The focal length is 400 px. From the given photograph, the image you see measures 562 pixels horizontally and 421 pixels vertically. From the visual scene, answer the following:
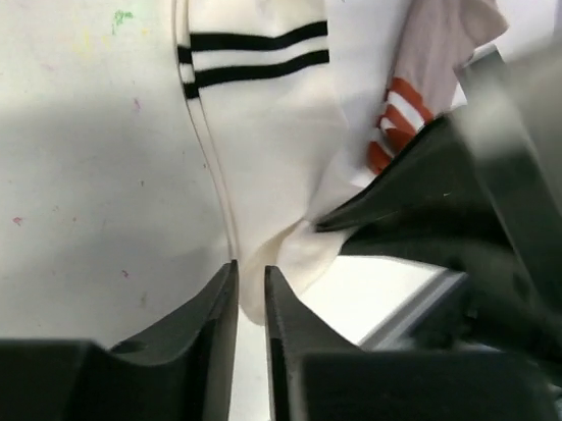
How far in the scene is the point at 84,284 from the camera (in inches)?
5.66

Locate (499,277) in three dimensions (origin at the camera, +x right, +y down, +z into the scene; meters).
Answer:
(0.067, 0.021, 0.123)

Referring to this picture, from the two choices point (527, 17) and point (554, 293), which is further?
point (527, 17)

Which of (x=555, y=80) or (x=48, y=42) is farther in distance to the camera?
(x=48, y=42)

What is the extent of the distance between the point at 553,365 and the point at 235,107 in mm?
324

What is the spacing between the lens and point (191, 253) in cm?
17.5

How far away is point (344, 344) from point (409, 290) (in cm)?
26.3

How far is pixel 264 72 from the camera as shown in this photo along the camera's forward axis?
0.611ft

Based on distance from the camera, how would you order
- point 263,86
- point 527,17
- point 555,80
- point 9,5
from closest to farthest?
point 555,80 < point 9,5 < point 263,86 < point 527,17

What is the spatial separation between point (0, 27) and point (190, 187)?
83mm

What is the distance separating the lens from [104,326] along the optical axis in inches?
5.95

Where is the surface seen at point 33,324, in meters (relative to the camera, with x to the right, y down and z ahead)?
(-0.086, 0.040, 0.133)

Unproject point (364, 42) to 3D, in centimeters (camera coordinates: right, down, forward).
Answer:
(4.9, -9.8, 23.8)

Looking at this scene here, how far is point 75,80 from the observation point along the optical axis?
0.439 feet

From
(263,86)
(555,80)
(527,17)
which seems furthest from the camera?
(527,17)

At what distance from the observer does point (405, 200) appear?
148mm

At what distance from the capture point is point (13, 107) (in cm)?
12.2

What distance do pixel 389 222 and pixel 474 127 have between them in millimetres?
84

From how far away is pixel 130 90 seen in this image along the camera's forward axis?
0.147 m

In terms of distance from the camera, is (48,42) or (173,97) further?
(173,97)

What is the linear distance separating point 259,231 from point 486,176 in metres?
0.114

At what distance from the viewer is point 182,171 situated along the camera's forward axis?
0.166m

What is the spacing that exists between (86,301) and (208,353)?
91 mm
